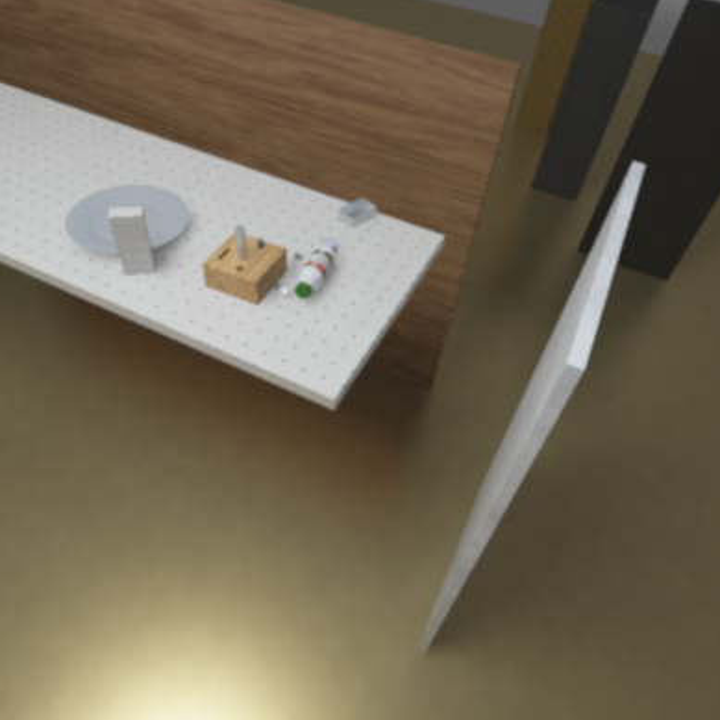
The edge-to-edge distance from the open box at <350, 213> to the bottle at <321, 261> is 13.4 cm.
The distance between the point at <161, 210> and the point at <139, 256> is 20.6 cm.
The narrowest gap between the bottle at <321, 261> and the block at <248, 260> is 3.6 cm.
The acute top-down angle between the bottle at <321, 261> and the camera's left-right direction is 72 deg.
